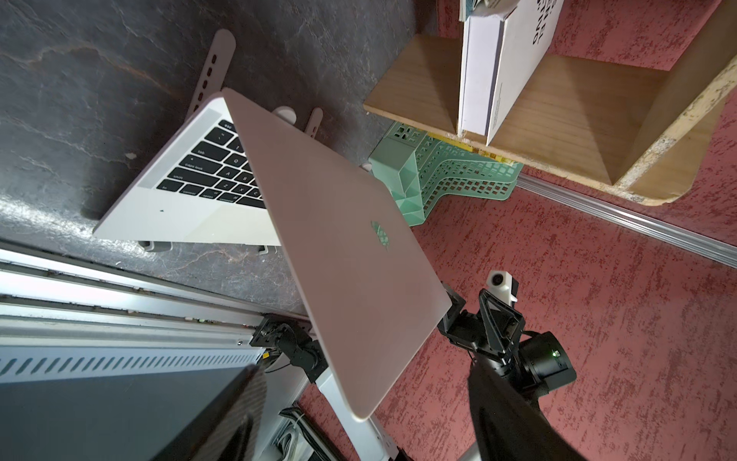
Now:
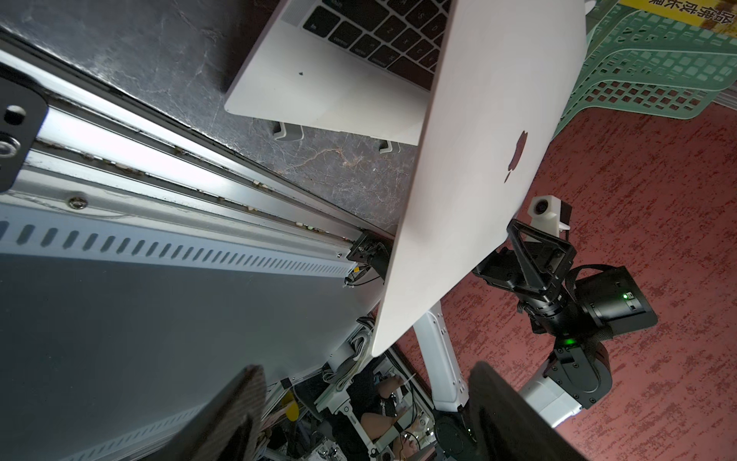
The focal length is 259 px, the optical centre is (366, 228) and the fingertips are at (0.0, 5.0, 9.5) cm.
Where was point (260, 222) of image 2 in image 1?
[142, 322]
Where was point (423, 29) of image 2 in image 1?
[251, 183]
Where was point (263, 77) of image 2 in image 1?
[129, 214]
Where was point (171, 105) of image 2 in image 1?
[47, 240]
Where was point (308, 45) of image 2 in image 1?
[163, 196]
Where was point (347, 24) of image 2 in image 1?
[190, 185]
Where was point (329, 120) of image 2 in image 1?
[200, 233]
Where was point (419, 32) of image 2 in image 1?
[249, 185]
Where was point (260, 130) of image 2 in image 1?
[134, 247]
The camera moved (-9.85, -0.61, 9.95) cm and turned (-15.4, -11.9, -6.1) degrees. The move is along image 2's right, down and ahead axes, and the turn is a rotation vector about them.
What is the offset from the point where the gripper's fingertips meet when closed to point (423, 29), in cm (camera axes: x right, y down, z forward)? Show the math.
Same point in image 1: (251, 183)
Lens distortion: small
With the camera's turn undone = (251, 183) rotated by (15.4, 11.9, 6.1) degrees = (313, 102)
Parallax in x = 313 - 423 = -110 px
Pixels from centre = 313 - 366 = -53 px
Depth = (focal length * move right - pixels from centre * move ahead) / parallax = (259 * (-9.85) - (-53) * 9.95) / (-110) = (-2551.15 - (-527.35)) / (-110) = -2023.8 / (-110) = 18.4 cm
Right of the camera ~ 4.1 cm
Down from the camera ~ -13.3 cm
From the fingertips = (right, down, depth) - fingertips = (4.1, -13.3, 18.4) - (0.0, 5.0, 9.5) = (4.1, -18.3, 8.9) cm
Would the fingertips close on that exact spot? no
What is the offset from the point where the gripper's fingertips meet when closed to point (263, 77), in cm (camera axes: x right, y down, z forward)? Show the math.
Same point in image 1: (129, 214)
Lens distortion: small
With the camera's turn undone = (129, 214) rotated by (15.4, 11.9, 6.1) degrees = (209, 128)
Parallax in x = 209 - 263 = -54 px
Pixels from centre = 209 - 366 = -157 px
Depth = (focal length * move right - pixels from centre * move ahead) / parallax = (259 * (-9.85) - (-157) * 9.95) / (-54) = (-2551.15 - (-1562.15)) / (-54) = -989 / (-54) = 18.3 cm
Right of the camera ~ -7.3 cm
Down from the camera ~ -10.0 cm
From the fingertips = (right, down, depth) - fingertips = (-7.3, -10.0, 18.3) - (0.0, 5.0, 9.5) = (-7.3, -15.0, 8.8) cm
Would the fingertips close on that exact spot? no
